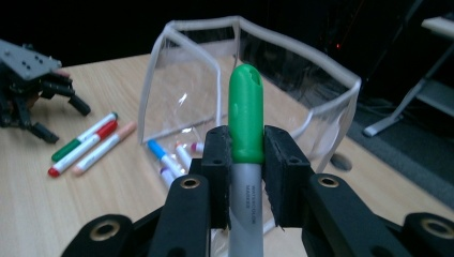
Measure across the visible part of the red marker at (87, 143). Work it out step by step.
True size ≈ 13.3 cm
Edge pixels: (49, 175), (116, 121)
Size in the image = √((116 − 49)² + (175 − 121)²) = 86 px
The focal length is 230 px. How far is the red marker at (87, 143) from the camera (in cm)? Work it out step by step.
Distance = focal length × true size ÷ size in the image = 230 × 13.3 ÷ 86 = 35.6 cm
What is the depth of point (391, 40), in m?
1.590
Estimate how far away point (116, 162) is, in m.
0.380
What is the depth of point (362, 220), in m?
0.052
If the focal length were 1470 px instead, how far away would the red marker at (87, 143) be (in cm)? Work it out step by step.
Distance = focal length × true size ÷ size in the image = 1470 × 13.3 ÷ 86 = 227.3 cm
